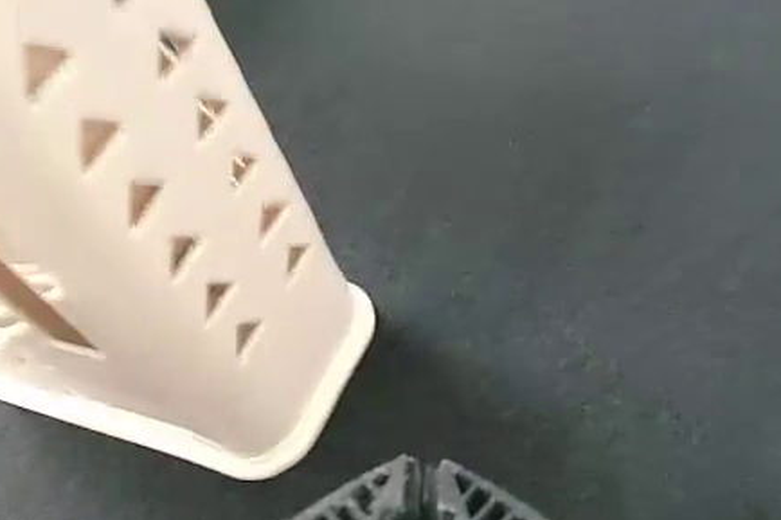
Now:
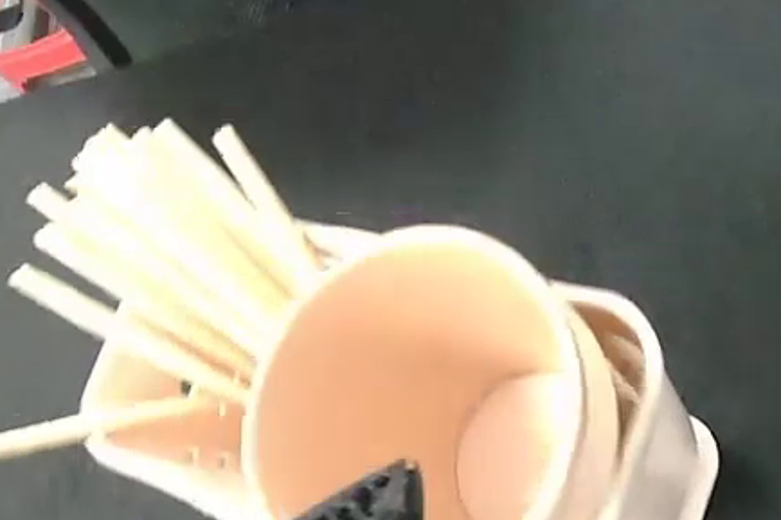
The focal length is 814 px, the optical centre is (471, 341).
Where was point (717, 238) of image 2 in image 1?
[388, 127]
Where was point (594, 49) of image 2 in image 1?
out of view
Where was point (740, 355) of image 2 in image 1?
[392, 226]
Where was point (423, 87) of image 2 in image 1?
hidden
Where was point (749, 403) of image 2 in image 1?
[392, 271]
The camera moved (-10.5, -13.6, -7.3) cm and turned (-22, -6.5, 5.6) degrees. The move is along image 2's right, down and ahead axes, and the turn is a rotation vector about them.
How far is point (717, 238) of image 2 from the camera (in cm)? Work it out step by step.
Same point in image 1: (388, 127)
Lens distortion: small
With the camera's turn undone = (388, 127) rotated by (22, 6.5, -5.6) degrees = (432, -256)
Parallax in y = -256 − 238 = -494 px
Pixels from centre = -256 − 341 = -597 px
Depth = (focal length × move down − pixels from centre × move ahead) / parallax = (814 × (-13.6) − (-597) × (-7.3)) / (-494) = (-11070.4 − 4358.1) / (-494) = -15428.5 / (-494) = 31.2 cm
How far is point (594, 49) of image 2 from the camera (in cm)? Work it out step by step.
Same point in image 1: out of view, so can't triangulate
Depth by eye ≈ 34.4 cm
